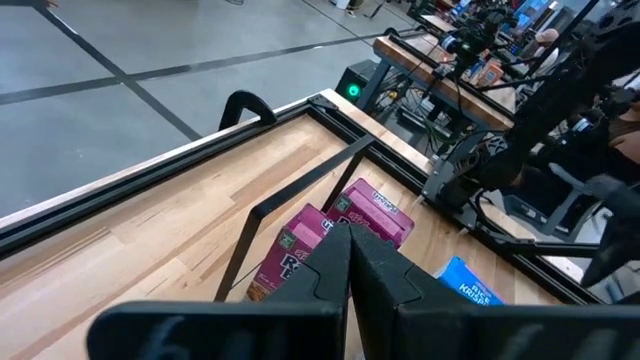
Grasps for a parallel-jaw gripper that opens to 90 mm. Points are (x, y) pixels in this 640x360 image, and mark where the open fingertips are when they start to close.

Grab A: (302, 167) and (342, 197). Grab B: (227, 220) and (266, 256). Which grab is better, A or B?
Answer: A

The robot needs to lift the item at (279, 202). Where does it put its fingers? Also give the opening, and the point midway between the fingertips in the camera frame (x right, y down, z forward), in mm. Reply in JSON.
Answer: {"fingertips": [[295, 170], [333, 205]], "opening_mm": 53, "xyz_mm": [-8, 4, 322]}

